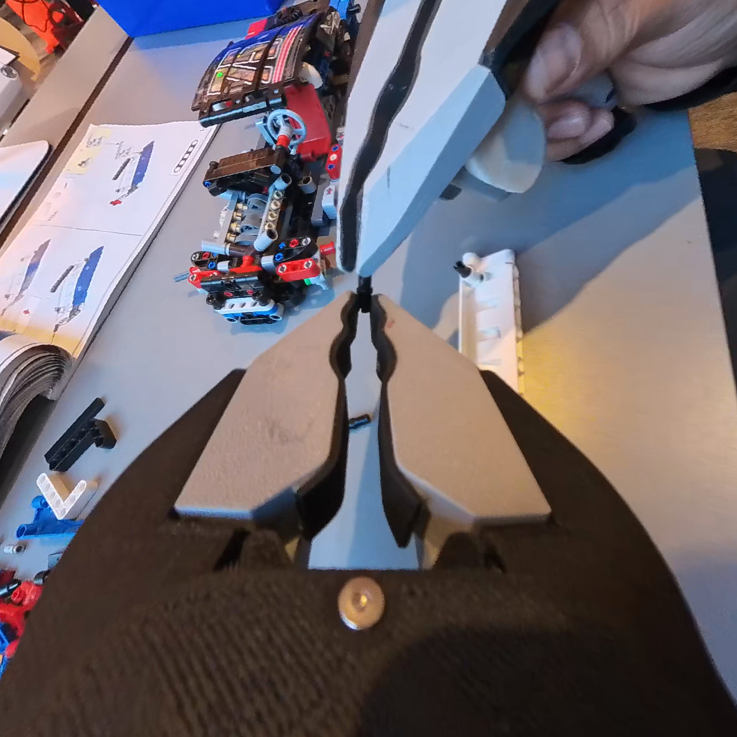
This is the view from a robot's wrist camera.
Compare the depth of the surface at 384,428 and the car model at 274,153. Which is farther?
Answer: the car model at 274,153
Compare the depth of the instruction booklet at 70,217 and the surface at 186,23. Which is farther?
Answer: the surface at 186,23
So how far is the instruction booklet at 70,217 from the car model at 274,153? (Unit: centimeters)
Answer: 27.1cm
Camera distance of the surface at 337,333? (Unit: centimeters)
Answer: 10.8cm
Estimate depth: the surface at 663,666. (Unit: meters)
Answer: 0.052m
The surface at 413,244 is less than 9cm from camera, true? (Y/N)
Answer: N
